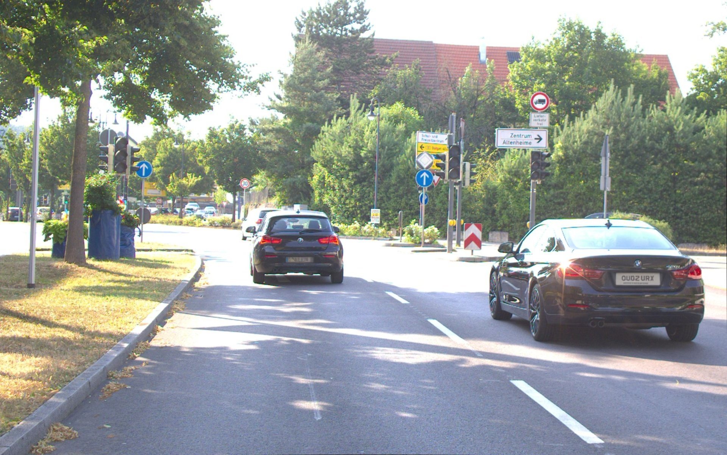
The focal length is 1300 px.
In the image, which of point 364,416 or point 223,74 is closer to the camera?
point 364,416

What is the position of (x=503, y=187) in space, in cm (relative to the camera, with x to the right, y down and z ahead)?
(679, -167, 6216)

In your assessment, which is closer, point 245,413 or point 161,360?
point 245,413

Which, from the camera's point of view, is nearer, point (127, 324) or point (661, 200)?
point (127, 324)

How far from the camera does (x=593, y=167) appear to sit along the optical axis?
59148 mm

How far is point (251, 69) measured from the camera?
26483mm

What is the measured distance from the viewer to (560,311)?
13.6 meters

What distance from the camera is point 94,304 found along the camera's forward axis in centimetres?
1843

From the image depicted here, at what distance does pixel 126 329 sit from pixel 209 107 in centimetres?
1474

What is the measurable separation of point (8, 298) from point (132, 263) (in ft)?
34.3

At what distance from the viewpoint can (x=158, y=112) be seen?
29453mm

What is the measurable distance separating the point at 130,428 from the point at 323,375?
9.73 ft

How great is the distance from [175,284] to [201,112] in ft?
23.6

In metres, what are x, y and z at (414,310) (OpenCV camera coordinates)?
(0.78, 1.29, 19.21)

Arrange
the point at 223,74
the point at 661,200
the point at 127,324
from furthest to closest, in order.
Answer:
the point at 661,200, the point at 223,74, the point at 127,324

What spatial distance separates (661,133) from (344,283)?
34480 mm

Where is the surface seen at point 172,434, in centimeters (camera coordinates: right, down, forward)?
(-127, 141, 872)

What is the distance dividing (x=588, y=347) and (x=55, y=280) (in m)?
12.5

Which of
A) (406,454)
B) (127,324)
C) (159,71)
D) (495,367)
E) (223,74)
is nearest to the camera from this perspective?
(406,454)

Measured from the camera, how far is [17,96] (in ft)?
91.9

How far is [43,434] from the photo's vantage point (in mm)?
8133

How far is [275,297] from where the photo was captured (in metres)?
21.9

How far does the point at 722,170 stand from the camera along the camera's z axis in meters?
56.2
